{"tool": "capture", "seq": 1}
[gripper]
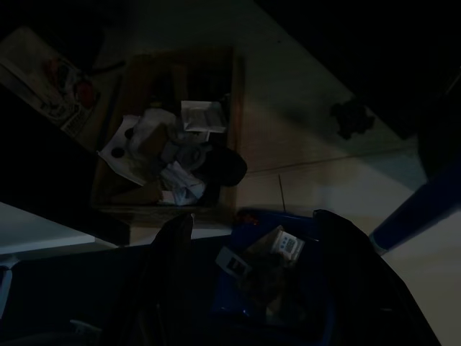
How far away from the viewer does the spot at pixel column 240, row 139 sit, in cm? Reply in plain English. About 85.7cm.
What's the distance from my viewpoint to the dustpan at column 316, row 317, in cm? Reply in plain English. It's 59.3cm away.
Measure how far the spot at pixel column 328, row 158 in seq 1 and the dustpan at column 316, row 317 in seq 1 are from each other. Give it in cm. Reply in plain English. About 39.2cm.
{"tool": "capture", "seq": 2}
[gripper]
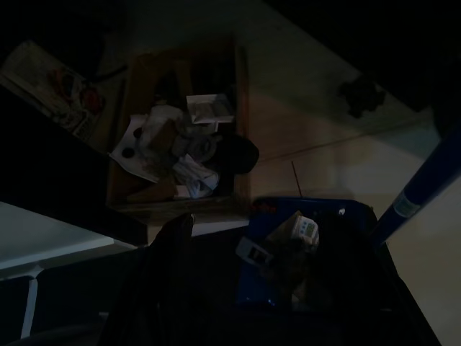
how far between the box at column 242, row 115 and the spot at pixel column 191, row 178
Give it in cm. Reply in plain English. Somewhere around 19.7cm.
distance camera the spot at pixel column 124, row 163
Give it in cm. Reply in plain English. Roughly 68.6cm.
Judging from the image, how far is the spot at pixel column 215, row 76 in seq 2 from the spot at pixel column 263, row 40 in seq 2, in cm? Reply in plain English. Estimated: 28.2cm.
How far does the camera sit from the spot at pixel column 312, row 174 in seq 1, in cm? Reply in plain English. Roughly 77.5cm.
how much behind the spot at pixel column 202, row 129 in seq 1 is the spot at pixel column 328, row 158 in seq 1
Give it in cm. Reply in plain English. Around 11.1cm deeper.
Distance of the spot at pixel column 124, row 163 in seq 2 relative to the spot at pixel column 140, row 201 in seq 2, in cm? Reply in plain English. That's roughly 9.9cm.
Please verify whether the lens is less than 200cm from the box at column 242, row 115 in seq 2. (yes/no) Yes.
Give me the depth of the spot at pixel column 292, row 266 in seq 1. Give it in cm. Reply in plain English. Maybe 65.1cm.
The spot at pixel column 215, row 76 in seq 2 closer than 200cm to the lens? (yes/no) Yes.
